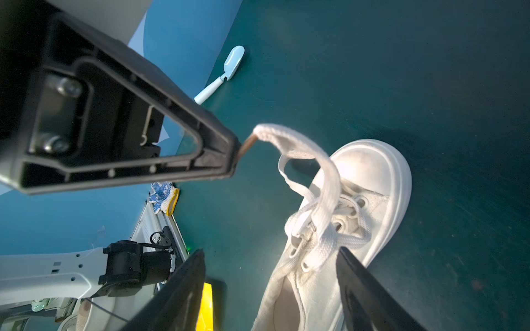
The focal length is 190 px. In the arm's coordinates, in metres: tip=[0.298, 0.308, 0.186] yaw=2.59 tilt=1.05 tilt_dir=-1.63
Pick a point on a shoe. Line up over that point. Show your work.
Shoe: pixel (350, 213)
Where the gripper would land: (358, 244)
Error right in the image ≈ 0.013 m, after correcting for the viewing angle (in raw pixels, the point is left of the landing spot)
Error up in the image ≈ 0.028 m
Image right, in the arm's axes = (cos(yaw), sin(yaw)) = (cos(2.59), sin(2.59)) = (-0.852, 0.524)
Image up, in the arm's axes = (-sin(yaw), cos(yaw)) = (-0.524, -0.852)
Move = error right * image right + error up * image up = 0.013 * (-0.852, 0.524) + 0.028 * (-0.524, -0.852) = (-0.026, -0.017) m
Target = tip + move = (0.298, 0.308) + (-0.026, -0.017) = (0.272, 0.291) m
Length of the move = sqrt((-0.026)^2 + (-0.017)^2) = 0.031 m
Already lined up (within 0.02 m)? 0.031 >= 0.02, so no
